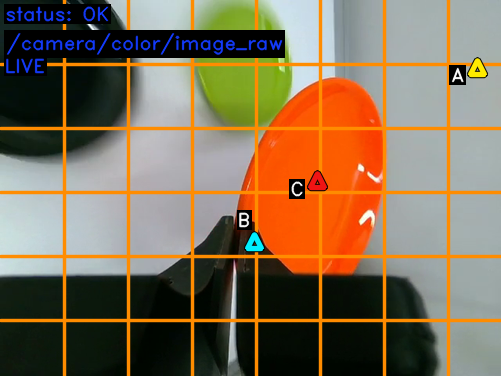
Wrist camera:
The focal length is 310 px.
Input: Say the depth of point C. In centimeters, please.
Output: 19.2 centimetres
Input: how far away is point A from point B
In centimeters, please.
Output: 50.9 centimetres
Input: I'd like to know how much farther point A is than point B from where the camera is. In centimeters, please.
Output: 33.4 centimetres
